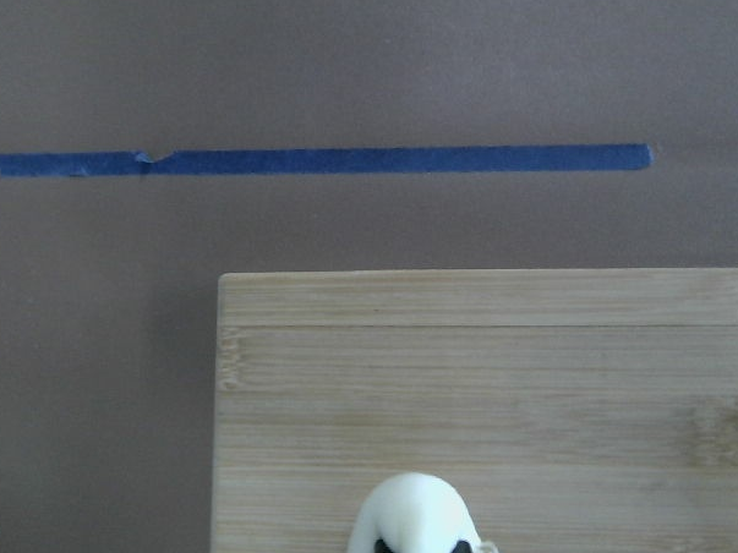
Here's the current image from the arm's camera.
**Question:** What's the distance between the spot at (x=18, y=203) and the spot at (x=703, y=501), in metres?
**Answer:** I'd say 0.280 m.

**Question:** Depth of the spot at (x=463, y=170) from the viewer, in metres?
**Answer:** Roughly 0.219 m from the viewpoint.

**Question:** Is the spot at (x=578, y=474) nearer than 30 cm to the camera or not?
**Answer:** yes

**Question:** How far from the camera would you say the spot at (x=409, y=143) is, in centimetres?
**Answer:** Approximately 22.2 cm.

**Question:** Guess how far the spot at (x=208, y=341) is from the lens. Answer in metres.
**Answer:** About 0.223 m from the camera.

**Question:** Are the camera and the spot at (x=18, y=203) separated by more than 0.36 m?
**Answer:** no

